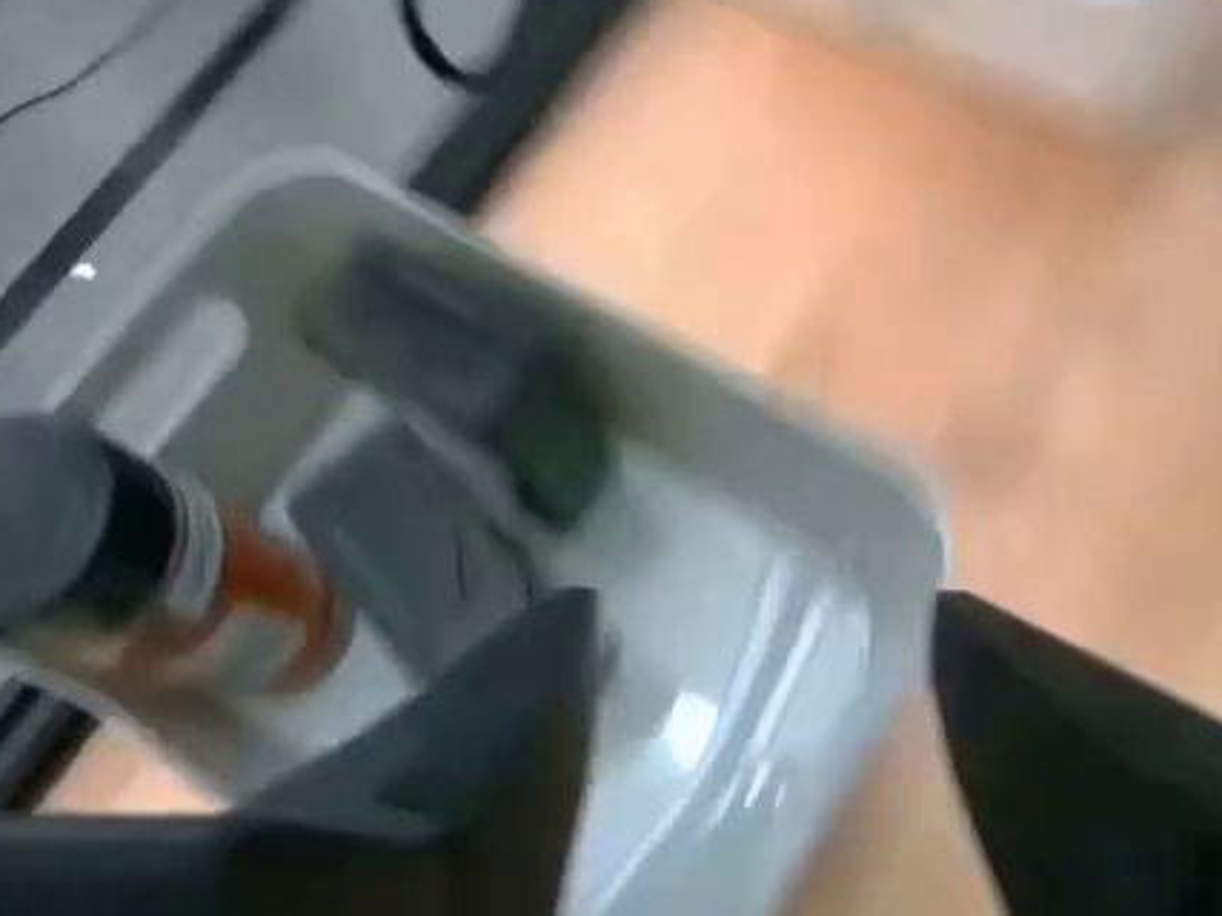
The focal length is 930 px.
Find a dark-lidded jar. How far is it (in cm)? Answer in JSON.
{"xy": [78, 559], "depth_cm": 16.7}
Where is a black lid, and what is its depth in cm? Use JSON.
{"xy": [1, 528], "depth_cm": 16.9}
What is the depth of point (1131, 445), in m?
0.26
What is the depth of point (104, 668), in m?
0.19
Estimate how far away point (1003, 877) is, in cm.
8.8
